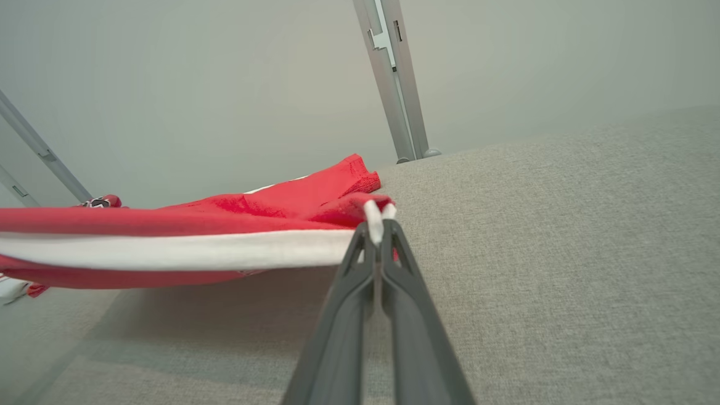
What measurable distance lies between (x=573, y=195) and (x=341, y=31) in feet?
1.646

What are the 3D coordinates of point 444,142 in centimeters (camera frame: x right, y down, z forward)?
(18.5, -13.1, 66.2)

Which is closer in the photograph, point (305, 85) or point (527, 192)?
point (527, 192)

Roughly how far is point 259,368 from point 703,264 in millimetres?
273

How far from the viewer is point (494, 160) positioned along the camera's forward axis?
12.81 inches

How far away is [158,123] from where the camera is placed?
29.67 inches

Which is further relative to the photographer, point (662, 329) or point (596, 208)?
point (596, 208)

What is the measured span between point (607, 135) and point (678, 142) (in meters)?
0.057

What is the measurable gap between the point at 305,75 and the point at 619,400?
25.62 inches

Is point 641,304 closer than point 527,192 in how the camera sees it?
Yes

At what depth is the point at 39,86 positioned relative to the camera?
75.2 centimetres

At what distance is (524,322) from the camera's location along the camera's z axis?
0.547 feet

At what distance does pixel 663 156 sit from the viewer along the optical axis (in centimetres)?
24.6

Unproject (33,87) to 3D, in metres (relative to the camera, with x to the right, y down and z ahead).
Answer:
(-0.838, -0.295, 0.755)

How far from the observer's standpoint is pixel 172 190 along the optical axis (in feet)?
2.869

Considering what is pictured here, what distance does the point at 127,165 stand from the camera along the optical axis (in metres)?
0.851

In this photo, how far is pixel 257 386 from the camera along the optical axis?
185 millimetres

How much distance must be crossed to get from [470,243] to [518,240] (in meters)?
0.033

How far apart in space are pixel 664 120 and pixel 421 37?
1.292 feet

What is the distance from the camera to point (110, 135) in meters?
0.802

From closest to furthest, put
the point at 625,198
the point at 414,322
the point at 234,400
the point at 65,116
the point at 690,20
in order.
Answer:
the point at 414,322 → the point at 234,400 → the point at 625,198 → the point at 690,20 → the point at 65,116

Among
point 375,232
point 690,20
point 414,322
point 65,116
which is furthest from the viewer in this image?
point 65,116

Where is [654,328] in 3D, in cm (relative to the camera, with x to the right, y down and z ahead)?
(14.9, 6.4, 14.3)
